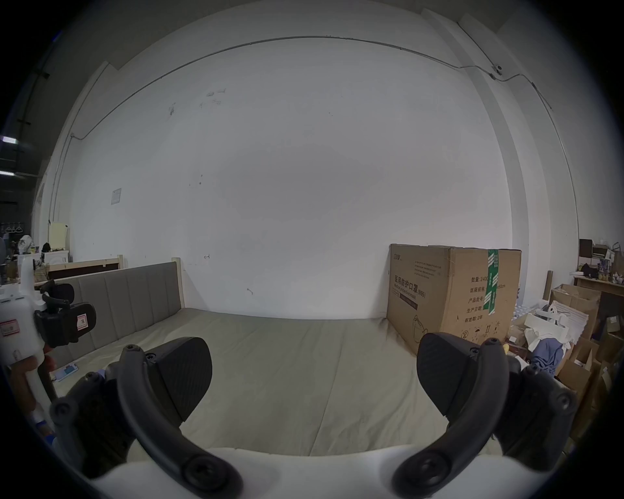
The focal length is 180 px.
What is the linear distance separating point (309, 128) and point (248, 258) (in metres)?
1.004

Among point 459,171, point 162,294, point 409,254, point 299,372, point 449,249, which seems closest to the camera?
point 449,249

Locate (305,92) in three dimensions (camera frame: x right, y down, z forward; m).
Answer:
(-0.046, -1.248, 1.114)

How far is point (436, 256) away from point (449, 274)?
109 millimetres

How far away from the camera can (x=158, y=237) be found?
1194mm

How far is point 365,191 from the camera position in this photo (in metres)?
1.135

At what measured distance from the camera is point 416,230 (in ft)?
3.708

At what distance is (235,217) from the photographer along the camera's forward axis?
3.843 feet

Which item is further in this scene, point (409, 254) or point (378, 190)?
point (378, 190)

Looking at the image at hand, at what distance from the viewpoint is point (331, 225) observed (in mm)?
1154

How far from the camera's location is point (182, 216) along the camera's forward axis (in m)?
1.183

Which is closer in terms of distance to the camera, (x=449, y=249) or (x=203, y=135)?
(x=449, y=249)

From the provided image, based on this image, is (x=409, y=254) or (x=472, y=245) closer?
(x=409, y=254)

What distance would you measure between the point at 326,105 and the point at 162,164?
4.855 feet

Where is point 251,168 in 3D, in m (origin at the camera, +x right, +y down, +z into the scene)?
(-0.413, -0.559, 1.154)

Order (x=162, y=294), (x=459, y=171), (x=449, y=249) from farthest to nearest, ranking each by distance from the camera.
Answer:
(x=459, y=171) → (x=162, y=294) → (x=449, y=249)

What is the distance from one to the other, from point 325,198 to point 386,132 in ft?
2.316

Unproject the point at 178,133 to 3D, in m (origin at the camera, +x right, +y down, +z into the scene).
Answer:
(-1.199, -1.048, 1.155)

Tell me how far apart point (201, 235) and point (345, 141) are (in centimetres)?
121.7

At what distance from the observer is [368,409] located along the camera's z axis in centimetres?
40.7

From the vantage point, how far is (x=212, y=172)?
1.162 meters

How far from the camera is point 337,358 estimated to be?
2.324 ft

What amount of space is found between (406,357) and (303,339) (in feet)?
1.681
